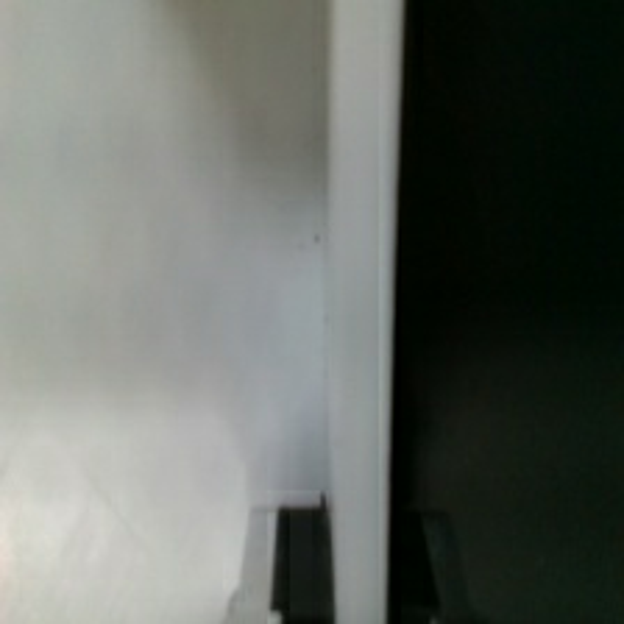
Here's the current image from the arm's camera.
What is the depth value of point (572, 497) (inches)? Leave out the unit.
3.7
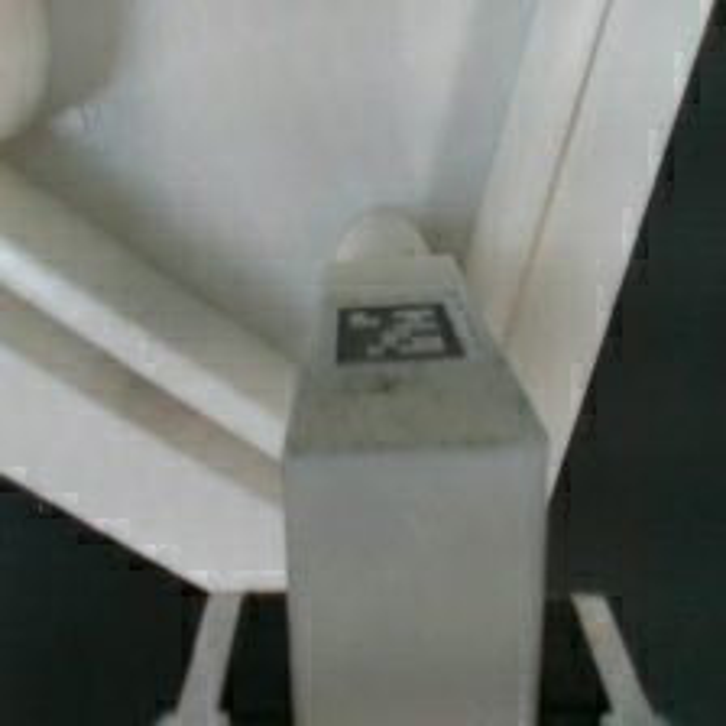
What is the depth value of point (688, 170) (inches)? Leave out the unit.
5.8
